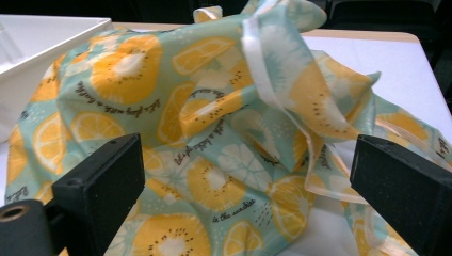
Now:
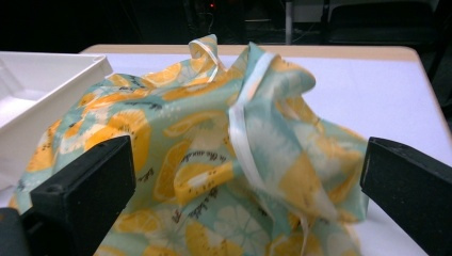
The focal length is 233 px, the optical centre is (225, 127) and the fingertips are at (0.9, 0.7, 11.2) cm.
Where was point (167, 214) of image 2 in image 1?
[170, 157]
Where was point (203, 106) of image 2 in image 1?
[215, 31]
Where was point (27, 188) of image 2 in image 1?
[30, 116]
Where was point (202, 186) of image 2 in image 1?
[209, 114]
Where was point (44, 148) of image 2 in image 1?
[49, 81]
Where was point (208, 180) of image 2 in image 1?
[215, 109]
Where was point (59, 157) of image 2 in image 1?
[65, 80]
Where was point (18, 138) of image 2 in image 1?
[19, 87]
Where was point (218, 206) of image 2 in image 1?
[222, 143]
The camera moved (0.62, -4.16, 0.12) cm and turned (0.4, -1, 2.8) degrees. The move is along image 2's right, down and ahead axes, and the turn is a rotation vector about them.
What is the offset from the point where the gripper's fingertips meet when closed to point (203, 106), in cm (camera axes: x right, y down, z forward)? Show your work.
Same point in image 1: (215, 31)
Lens distortion: small
With the camera's turn undone = (215, 31) rotated by (-0.4, 1, -2.8) degrees = (214, 33)
Disparity in y = 33 - 106 = -73 px
Pixels from centre = 33 - 127 = -94 px
Depth = (focal length · move down - pixels from centre · move ahead) / disparity = (233 · (-4.16) - (-94) · 0.12) / (-73) = (-969.28 - (-11.28)) / (-73) = -958 / (-73) = 13.1 cm
Right of the camera = (x - centre x) · depth / focal length = (203 - 225) · 13.1 / 233 = -1.2 cm
Down from the camera = (y - centre y) · depth / focal length = (106 - 127) · 13.1 / 233 = -1.2 cm
Offset = (right, down, depth) - fingertips = (-1.2, -1.2, 13.1) - (0.9, 0.7, 11.2) = (-2.1, -1.9, 1.9) cm
Between the fingers? no
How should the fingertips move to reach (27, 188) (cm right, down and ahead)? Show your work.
Same point in image 1: (30, 116)
Lens distortion: small
With the camera's turn undone = (30, 116) rotated by (-0.4, 1, -2.8) degrees = (37, 127)
Disparity in y = 127 - 188 = -61 px
Pixels from centre = 127 - 127 = 0 px
Depth = (focal length · move down - pixels from centre · move ahead) / disparity = (233 · (-4.16) - 0 · 0.12) / (-61) = (-969.28 - 0) / (-61) = -969.28 / (-61) = 15.9 cm
Right of the camera ≈ -13.7 cm
Down from the camera ≈ 4.2 cm
Offset = (right, down, depth) - fingertips = (-13.7, 4.2, 15.9) - (0.9, 0.7, 11.2) = (-14.6, 3.5, 4.7) cm
Between the fingers? no
